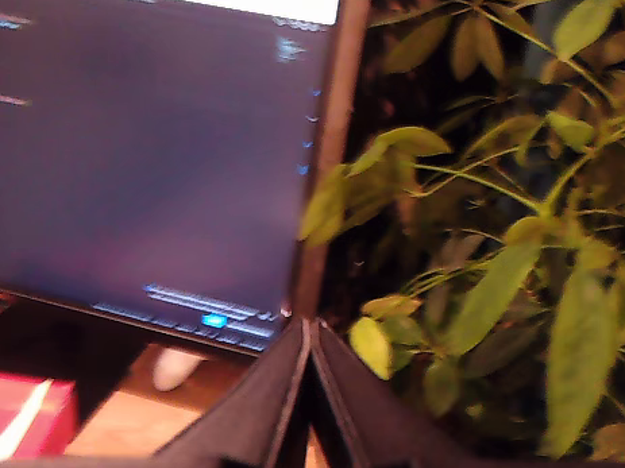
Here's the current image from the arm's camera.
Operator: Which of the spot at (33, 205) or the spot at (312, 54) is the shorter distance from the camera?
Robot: spot at (312, 54)
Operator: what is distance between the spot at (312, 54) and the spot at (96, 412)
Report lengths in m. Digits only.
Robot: 0.416
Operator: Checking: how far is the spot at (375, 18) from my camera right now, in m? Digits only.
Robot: 0.501
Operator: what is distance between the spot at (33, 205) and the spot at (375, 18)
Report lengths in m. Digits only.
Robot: 0.343
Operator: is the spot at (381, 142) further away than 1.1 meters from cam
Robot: no
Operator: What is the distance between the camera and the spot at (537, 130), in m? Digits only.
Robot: 0.513
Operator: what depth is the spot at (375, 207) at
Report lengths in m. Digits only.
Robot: 0.571
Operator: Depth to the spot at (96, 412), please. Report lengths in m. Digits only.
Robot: 0.625
